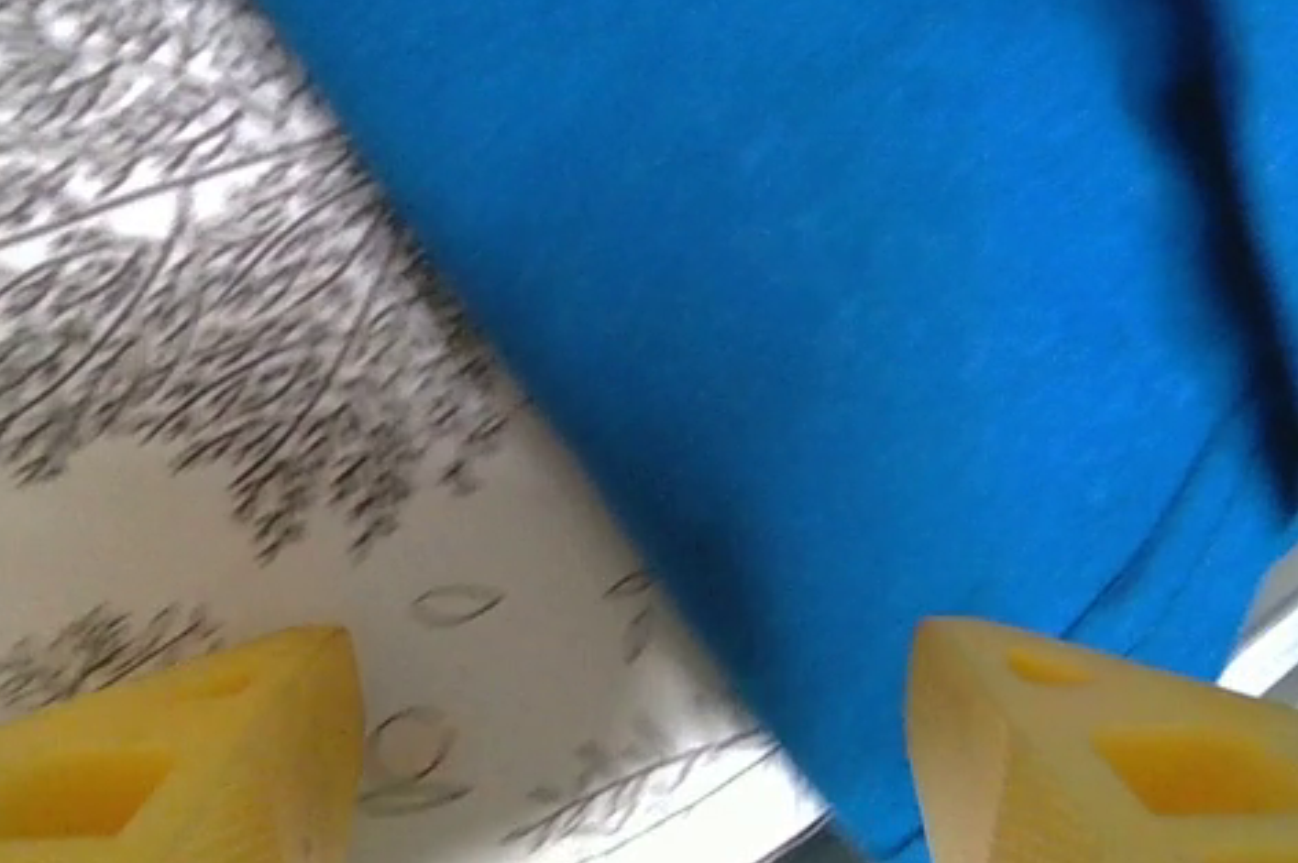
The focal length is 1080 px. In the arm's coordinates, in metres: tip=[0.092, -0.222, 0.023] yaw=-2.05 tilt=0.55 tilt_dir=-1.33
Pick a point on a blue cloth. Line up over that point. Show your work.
Blue cloth: pixel (908, 53)
Spot straight below the gripper: (576, 612)
Offset right in the picture ≈ 0.036 m
Offset up in the picture ≈ 0.055 m
Picture right, in the arm's axes = (cos(yaw), sin(yaw)) = (cos(-2.05), sin(-2.05)) = (-0.461, -0.887)
Picture up, in the arm's axes = (-sin(yaw), cos(yaw)) = (0.887, -0.461)
Move = offset right × picture right + offset up × picture up = 0.036 × (-0.461, -0.887) + 0.055 × (0.887, -0.461) = (0.032, -0.057) m
New position = tip + move = (0.092, -0.222) + (0.032, -0.057) = (0.124, -0.279) m
Distance to move = √(0.032² + (-0.057)²) = 0.065 m
Lined up to begin with (within 0.02 m)? 0.065 ≥ 0.02, so no
